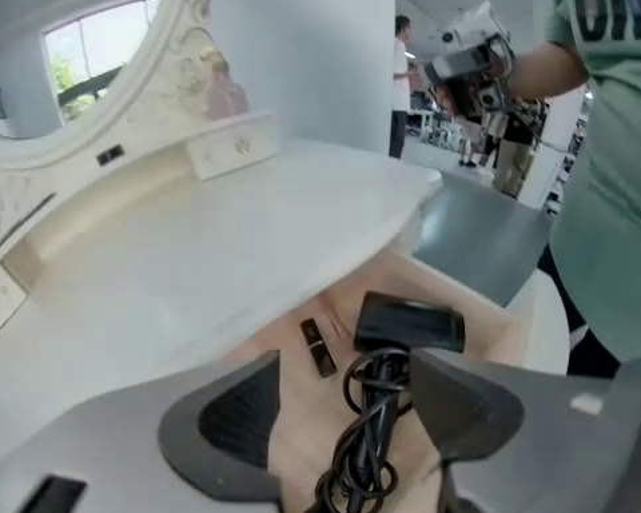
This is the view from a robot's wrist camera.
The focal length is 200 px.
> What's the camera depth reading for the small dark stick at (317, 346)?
~0.243 metres.
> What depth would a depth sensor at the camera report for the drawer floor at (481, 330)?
~0.200 metres.
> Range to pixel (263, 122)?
~0.346 metres.
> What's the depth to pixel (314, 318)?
~0.278 metres.
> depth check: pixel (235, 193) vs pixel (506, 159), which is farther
Pixel (506, 159).
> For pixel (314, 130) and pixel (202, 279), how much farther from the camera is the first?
~0.409 metres.
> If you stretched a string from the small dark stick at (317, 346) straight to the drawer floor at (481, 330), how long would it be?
~0.211 metres.
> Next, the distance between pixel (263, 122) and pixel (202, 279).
~0.329 metres.
